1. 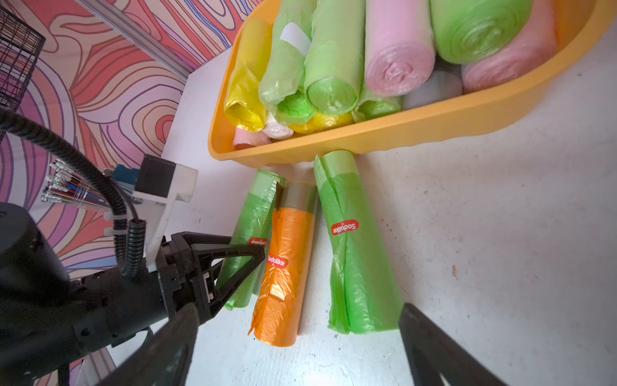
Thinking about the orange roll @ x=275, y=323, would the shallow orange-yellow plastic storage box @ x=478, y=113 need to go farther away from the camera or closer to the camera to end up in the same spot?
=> farther
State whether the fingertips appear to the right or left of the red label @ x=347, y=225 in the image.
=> left
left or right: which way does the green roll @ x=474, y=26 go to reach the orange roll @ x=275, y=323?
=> left
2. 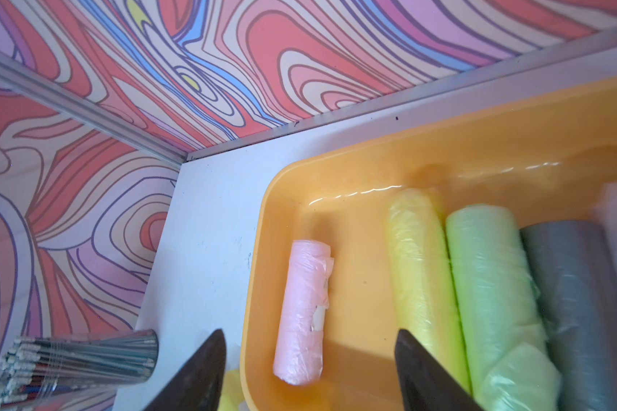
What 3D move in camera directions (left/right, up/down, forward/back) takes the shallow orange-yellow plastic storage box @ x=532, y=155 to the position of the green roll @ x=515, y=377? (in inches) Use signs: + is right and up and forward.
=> (-2.5, -5.6, -2.3)
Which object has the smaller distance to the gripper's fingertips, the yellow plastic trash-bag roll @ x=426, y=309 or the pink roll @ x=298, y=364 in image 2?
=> yellow plastic trash-bag roll
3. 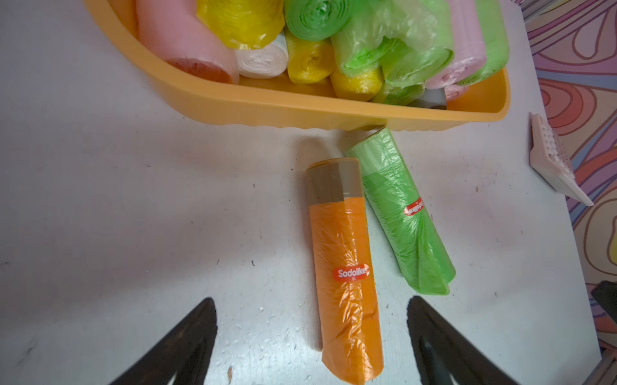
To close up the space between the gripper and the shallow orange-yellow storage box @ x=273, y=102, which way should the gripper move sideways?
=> left
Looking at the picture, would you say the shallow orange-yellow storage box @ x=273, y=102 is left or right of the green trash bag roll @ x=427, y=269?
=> left
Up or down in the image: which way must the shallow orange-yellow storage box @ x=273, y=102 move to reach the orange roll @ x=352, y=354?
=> down
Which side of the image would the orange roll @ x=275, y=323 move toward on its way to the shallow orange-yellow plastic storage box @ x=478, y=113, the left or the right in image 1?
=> right
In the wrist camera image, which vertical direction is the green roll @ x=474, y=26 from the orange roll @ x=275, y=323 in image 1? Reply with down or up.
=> up
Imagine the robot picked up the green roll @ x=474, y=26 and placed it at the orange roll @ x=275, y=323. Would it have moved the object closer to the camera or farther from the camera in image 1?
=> farther
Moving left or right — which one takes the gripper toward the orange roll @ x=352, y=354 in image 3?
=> right
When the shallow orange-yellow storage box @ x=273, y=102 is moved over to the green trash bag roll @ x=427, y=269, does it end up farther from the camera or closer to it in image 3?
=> farther
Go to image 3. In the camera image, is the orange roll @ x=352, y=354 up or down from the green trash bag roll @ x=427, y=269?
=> down
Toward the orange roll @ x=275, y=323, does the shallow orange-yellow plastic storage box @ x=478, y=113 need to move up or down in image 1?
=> down
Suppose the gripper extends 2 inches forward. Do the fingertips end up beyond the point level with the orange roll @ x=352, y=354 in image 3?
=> yes
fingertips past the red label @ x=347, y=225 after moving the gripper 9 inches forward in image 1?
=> yes
